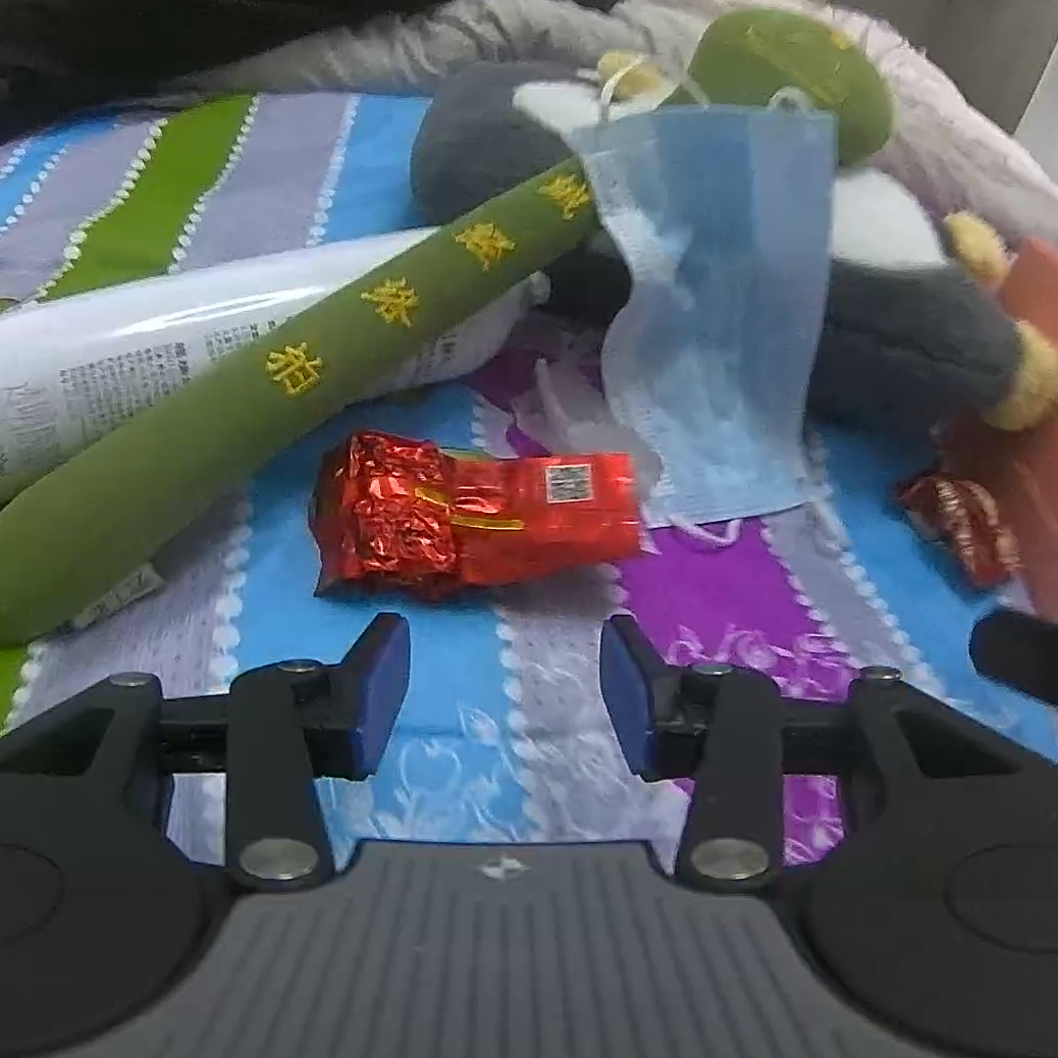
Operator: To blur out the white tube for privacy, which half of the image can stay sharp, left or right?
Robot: Right
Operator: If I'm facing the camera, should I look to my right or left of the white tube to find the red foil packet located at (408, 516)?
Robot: Left
